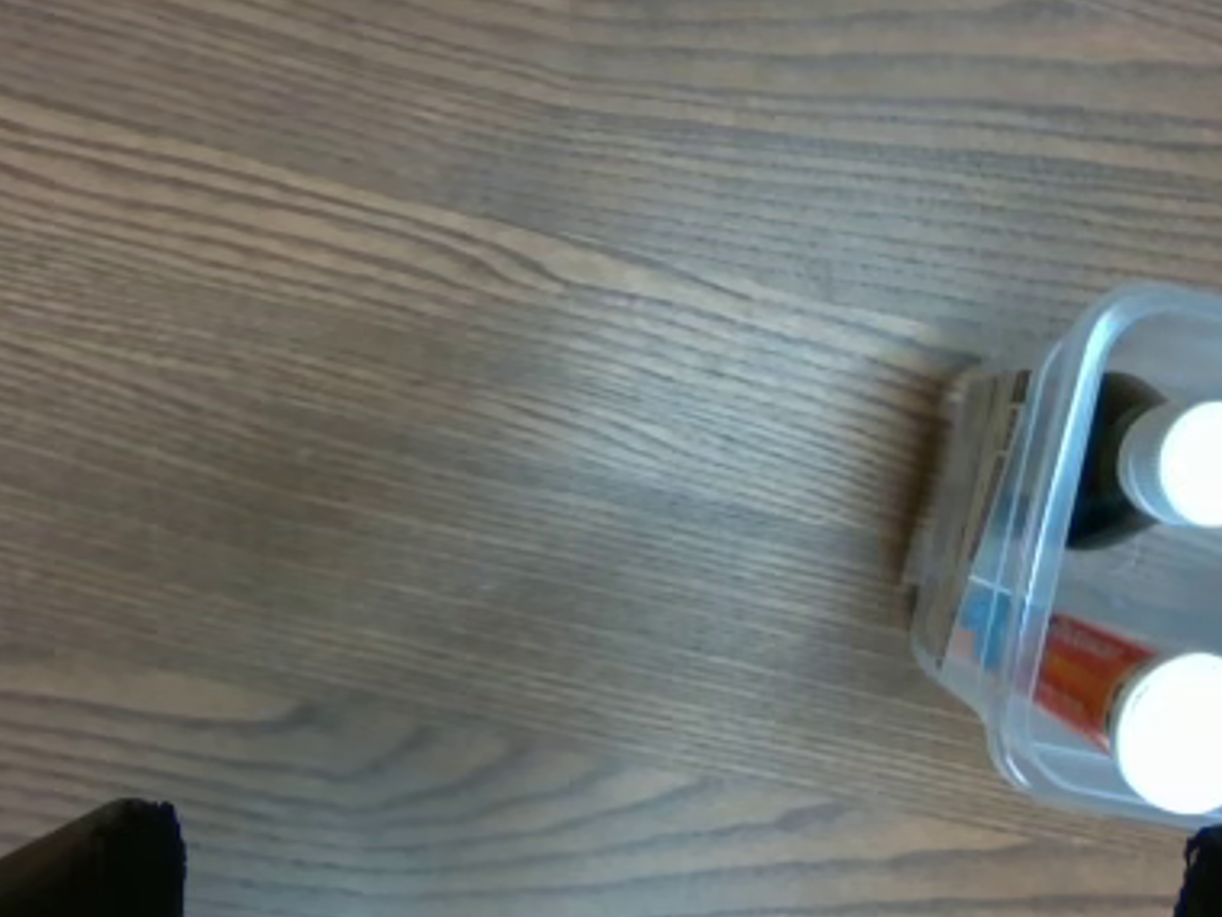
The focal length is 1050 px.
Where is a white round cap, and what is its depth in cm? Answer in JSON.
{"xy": [1191, 719], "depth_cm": 21.9}
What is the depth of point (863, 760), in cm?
35.5
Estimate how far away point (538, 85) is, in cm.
32.8
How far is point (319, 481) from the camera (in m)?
0.33
